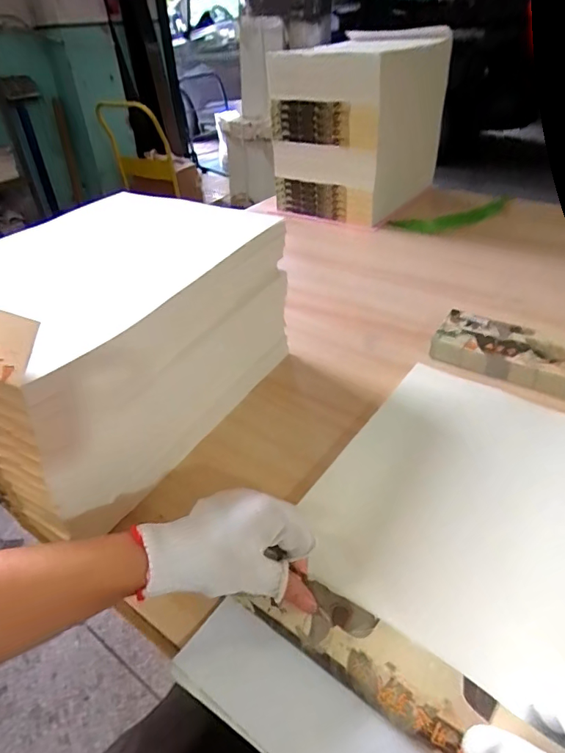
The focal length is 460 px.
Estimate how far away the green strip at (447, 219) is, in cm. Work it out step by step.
Endpoints: (388, 226), (508, 201)
Real size ≈ 27.2 cm
Apparent size = √((508 - 388)² + (226 - 201)²) = 123 px
Distance = focal length · real size / apparent size = 460 · 27.2 / 123 = 101.7 cm
